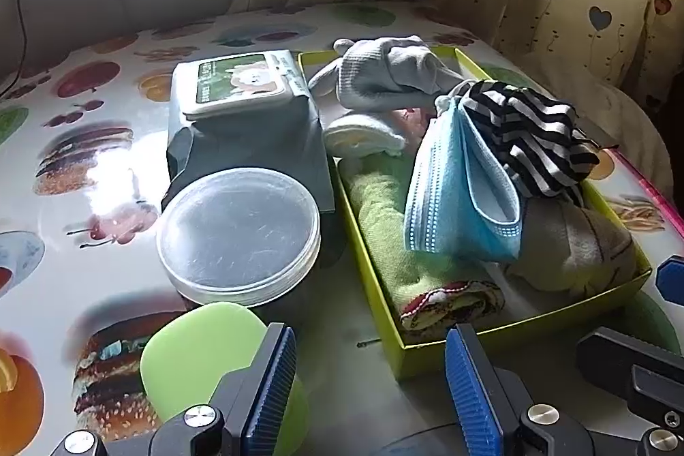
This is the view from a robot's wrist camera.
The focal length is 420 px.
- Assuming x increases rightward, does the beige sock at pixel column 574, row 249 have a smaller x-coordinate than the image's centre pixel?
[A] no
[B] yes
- [A]
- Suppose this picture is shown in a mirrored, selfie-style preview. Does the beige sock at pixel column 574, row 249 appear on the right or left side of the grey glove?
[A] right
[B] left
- [B]
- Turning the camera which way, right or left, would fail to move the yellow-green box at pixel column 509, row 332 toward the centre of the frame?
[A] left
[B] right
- [A]
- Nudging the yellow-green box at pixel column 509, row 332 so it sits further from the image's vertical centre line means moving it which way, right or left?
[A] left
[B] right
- [B]
